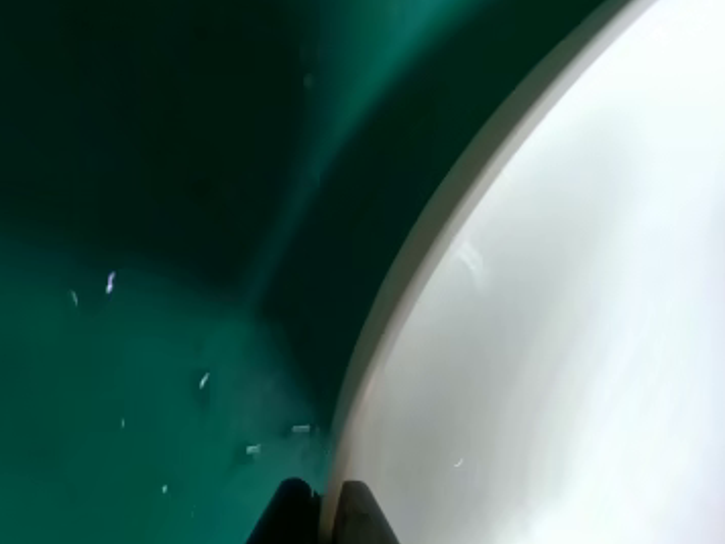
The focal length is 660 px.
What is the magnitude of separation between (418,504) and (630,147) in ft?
0.236

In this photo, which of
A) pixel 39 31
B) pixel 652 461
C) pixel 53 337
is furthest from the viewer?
pixel 652 461

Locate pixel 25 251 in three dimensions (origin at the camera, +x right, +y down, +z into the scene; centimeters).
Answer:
(-5.4, -0.3, 10.2)

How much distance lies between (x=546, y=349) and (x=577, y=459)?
1.07 inches

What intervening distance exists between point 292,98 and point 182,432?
0.065 metres

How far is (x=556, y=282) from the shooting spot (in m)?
0.120

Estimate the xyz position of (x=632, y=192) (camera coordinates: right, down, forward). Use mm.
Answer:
(47, -14, 119)

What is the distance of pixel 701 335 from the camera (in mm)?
136

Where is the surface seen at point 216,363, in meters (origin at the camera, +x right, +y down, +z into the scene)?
(-0.026, 0.016, 0.117)

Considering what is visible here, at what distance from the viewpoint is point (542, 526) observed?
0.135 metres

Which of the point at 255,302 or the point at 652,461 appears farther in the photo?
the point at 652,461

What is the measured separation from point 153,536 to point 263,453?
0.030 m

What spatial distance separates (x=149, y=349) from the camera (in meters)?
0.113

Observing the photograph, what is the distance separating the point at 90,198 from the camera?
100 mm

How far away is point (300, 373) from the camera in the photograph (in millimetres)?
122

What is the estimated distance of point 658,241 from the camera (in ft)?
0.408

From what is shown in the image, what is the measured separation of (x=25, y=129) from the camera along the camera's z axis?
0.094 metres

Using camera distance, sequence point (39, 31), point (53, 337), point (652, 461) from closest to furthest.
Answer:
point (39, 31), point (53, 337), point (652, 461)

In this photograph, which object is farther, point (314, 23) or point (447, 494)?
point (447, 494)

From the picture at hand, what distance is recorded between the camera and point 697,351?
0.449 ft

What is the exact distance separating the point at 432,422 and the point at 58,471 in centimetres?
7.1

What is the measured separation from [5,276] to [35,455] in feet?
0.122
